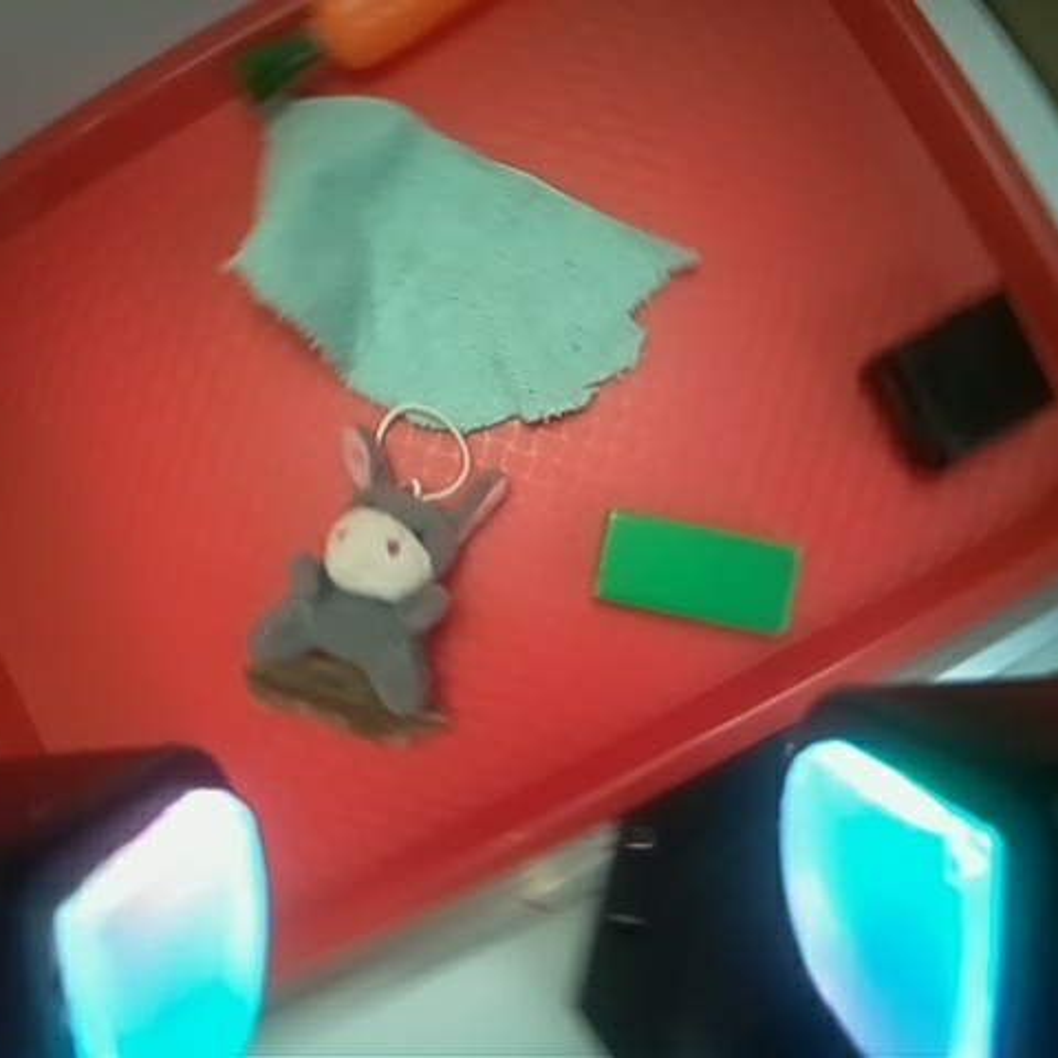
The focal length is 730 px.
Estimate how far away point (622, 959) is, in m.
0.227
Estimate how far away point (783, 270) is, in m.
0.241
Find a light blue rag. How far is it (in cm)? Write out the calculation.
Location: (463, 292)
Edges: (260, 190), (623, 372)
Apparent size = √((623 - 260)² + (372 - 190)²) = 406 px
True size ≈ 13.1 cm
Depth = focal length · true size / apparent size = 730 · 13.1 / 406 = 23.6 cm
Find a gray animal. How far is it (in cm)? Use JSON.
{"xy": [360, 607], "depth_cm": 21.4}
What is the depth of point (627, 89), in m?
0.245
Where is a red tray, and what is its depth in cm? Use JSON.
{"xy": [102, 439], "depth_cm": 25.3}
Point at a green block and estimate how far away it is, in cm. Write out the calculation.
Location: (668, 567)
Edges: (603, 554), (791, 592)
Apparent size = √((791 - 603)² + (592 - 554)²) = 192 px
True size ≈ 6.0 cm
Depth = focal length · true size / apparent size = 730 · 6.0 / 192 = 22.8 cm
